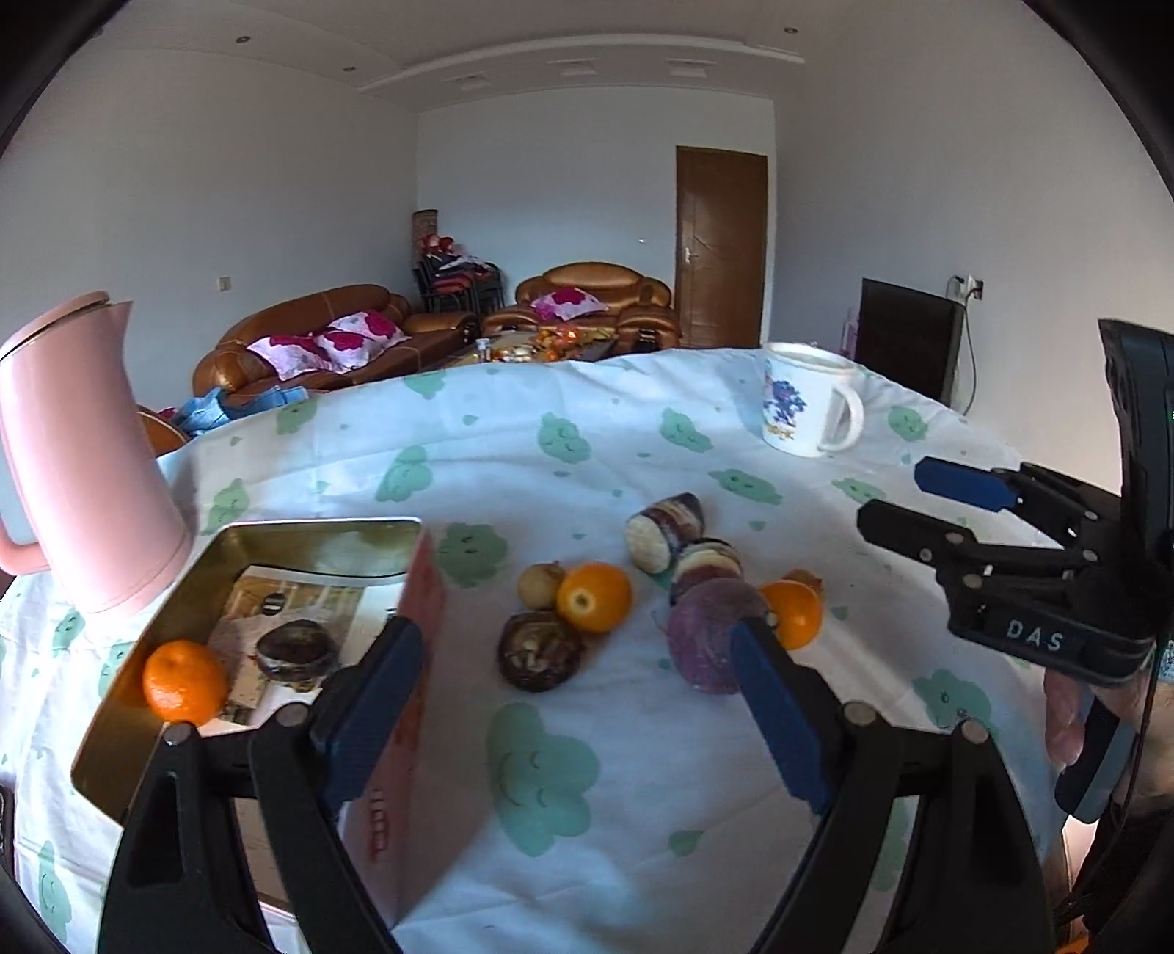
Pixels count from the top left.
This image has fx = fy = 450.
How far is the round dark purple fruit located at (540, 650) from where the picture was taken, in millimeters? From the lens, the round dark purple fruit located at (540, 650) is about 187 mm away.
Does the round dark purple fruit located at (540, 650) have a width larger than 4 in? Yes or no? no
